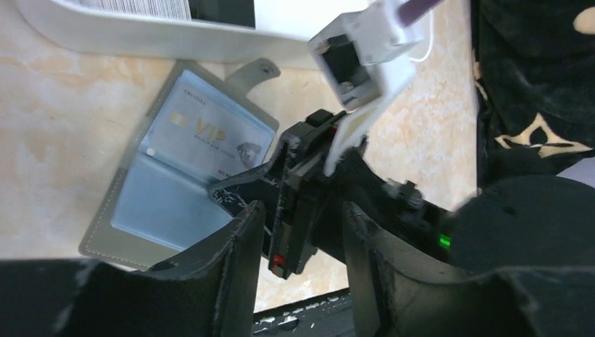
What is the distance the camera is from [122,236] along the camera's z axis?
0.709 feet

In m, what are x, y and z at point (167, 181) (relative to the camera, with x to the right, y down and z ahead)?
(-0.105, 0.010, 0.234)

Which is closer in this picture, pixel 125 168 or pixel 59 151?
pixel 59 151

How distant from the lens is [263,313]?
0.976 feet

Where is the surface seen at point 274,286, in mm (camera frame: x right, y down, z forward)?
(-28, 118, 304)

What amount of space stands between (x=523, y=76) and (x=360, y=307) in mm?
599

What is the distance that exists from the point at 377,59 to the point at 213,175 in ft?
0.60

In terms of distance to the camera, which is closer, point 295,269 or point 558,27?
point 295,269

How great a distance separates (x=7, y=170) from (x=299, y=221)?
6.89 inches

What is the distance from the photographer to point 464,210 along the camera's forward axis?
9.2cm

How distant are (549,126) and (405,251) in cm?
61.9

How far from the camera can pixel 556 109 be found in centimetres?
51.3

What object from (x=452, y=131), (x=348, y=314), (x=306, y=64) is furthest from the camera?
(x=452, y=131)

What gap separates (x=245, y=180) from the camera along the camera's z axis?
209mm

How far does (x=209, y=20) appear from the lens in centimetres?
24.2

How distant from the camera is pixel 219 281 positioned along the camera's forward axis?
66 millimetres

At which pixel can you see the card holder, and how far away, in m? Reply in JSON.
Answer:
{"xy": [161, 203], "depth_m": 0.232}

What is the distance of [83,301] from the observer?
0.100ft
